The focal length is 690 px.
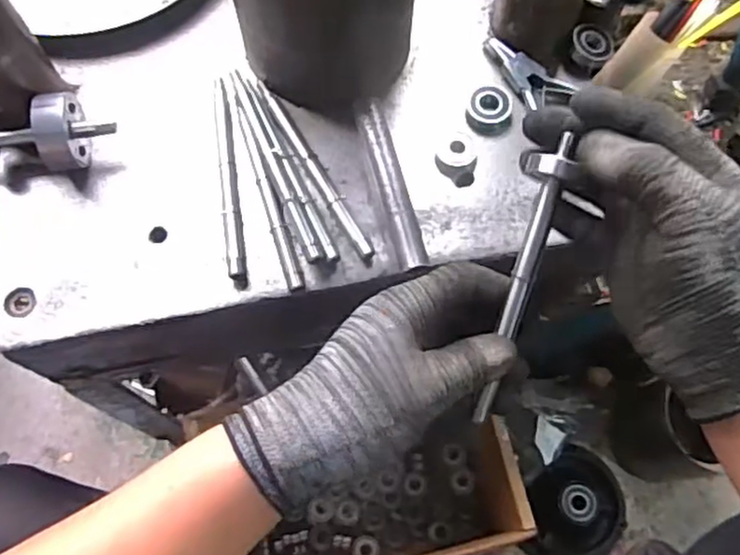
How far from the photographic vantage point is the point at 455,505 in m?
0.804

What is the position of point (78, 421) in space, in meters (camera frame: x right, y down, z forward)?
(-0.383, 0.189, 0.902)

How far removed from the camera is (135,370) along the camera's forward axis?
0.571 m

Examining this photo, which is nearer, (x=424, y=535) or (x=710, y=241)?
(x=710, y=241)

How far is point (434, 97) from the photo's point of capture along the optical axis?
0.537 meters

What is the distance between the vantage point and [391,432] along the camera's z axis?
1.084ft

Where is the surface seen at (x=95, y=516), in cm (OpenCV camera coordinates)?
(-12.8, 11.2, 32.2)

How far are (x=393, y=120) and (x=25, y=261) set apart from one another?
0.287 metres

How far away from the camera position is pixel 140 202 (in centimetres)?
50.8

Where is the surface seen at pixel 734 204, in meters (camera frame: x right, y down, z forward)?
(0.158, -0.032, 0.297)

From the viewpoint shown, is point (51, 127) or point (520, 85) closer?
point (51, 127)

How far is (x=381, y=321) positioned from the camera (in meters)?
0.348

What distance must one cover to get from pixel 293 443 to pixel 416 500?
0.537 metres

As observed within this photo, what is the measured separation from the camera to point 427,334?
1.160ft

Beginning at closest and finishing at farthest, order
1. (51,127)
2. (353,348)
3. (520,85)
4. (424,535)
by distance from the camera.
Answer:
1. (353,348)
2. (51,127)
3. (520,85)
4. (424,535)

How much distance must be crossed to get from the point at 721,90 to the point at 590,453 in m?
0.473

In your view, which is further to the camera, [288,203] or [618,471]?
[618,471]

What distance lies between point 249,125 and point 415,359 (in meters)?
0.249

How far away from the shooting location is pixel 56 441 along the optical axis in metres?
0.889

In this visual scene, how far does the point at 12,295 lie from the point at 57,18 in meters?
0.209

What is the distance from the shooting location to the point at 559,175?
354mm

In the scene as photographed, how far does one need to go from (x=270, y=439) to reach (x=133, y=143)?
29.6 centimetres

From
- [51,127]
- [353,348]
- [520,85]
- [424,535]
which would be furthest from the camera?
[424,535]
